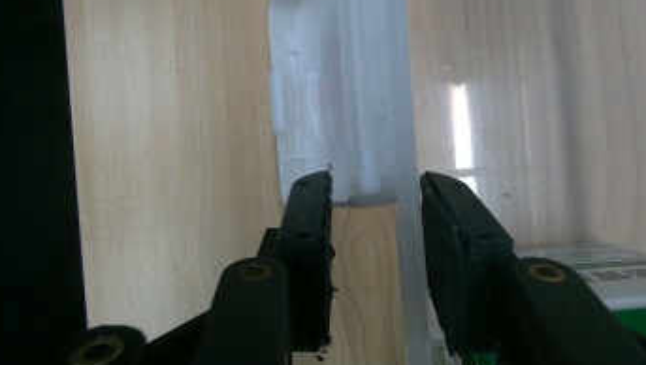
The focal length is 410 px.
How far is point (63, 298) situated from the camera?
0.227m

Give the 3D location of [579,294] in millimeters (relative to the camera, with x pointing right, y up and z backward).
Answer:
(40, -17, -62)

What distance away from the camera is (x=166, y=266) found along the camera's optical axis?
0.189 meters

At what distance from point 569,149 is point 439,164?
2.19 inches

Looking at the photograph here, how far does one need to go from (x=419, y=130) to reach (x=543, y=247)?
0.239 feet

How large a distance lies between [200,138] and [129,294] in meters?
0.079

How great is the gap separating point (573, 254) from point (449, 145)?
0.065m

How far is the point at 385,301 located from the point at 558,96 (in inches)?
4.57

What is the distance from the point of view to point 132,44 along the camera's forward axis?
190mm

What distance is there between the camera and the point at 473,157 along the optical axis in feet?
0.571

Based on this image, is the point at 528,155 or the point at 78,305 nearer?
the point at 528,155

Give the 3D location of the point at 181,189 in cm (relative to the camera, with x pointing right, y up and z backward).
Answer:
(-6.4, -0.3, -18.8)

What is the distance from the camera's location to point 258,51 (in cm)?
18.4

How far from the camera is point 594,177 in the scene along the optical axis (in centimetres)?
16.9

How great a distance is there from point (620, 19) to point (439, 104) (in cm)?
8.5

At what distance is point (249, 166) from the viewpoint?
185 mm

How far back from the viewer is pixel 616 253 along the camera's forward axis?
15.5cm

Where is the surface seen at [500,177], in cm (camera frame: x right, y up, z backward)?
(7.7, 0.2, -17.3)

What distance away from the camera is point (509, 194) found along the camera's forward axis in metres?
0.173

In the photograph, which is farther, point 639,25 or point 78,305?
point 78,305
